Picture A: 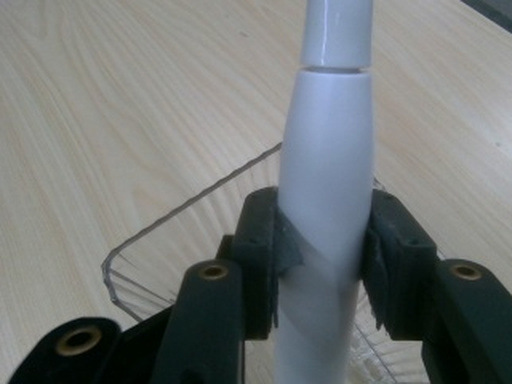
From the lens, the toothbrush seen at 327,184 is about 8 cm away.
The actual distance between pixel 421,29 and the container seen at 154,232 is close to 30 cm.
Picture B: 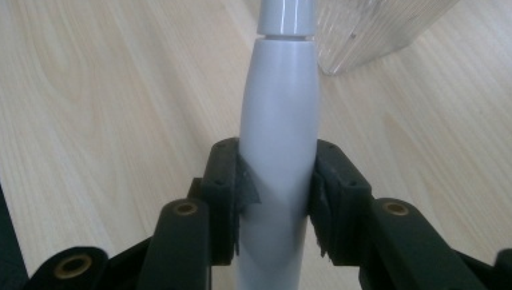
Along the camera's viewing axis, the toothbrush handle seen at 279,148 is 8 cm out.
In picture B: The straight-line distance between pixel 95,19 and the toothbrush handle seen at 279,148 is 21 cm.
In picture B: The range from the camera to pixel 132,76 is 21 cm.
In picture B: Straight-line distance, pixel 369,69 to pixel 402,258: 19 cm.
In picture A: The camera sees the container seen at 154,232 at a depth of 23 cm.
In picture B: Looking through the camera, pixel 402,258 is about 6 cm away.
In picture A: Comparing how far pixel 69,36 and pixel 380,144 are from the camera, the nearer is pixel 380,144.
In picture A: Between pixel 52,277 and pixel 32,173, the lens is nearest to pixel 52,277.
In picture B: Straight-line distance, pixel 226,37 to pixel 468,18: 20 cm.
